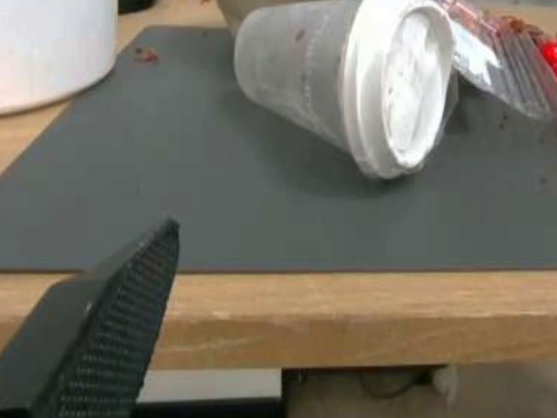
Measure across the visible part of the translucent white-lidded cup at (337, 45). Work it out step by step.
Real size ≈ 12.3 cm
Edges: (278, 7), (443, 115)
Size in the image = √((443 - 278)² + (115 - 7)²) = 197 px
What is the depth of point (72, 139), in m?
0.332
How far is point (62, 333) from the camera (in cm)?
8.0
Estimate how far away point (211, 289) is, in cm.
22.4
